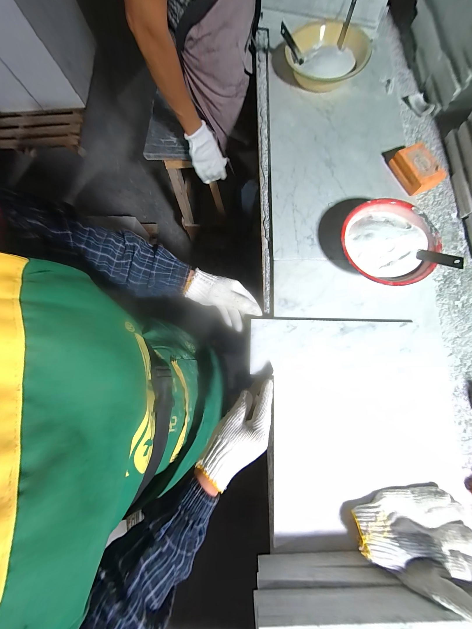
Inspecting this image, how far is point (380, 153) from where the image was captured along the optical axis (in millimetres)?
445

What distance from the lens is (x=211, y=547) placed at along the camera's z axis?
3.549 feet

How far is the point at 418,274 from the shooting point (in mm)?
344

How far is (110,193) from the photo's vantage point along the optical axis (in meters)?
1.487

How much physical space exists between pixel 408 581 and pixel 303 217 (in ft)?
1.941

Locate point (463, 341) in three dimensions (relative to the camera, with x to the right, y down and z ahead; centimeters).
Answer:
(42.3, 5.0, 37.0)

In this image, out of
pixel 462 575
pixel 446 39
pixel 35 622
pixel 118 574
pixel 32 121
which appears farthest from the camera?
pixel 32 121

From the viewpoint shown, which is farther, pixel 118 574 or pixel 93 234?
pixel 93 234

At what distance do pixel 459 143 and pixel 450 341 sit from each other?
0.427 meters

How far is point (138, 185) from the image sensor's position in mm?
1381

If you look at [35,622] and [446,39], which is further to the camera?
[446,39]

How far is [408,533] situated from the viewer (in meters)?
0.287

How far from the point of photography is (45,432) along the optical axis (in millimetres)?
138

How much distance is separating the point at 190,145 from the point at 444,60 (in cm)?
61.6

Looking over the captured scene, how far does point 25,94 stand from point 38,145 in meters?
0.309

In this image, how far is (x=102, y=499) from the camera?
147 millimetres

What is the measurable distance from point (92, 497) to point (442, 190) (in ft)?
2.403

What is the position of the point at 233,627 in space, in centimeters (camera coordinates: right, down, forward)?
(-1.2, 137.6, 87.3)

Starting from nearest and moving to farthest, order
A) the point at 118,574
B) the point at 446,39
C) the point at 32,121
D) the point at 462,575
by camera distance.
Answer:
1. the point at 118,574
2. the point at 462,575
3. the point at 446,39
4. the point at 32,121

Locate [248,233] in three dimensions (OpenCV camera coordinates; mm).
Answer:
(75, -484, 1181)

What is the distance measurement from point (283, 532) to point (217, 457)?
0.659ft

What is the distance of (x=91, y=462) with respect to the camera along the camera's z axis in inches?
5.83

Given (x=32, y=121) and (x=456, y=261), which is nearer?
(x=456, y=261)
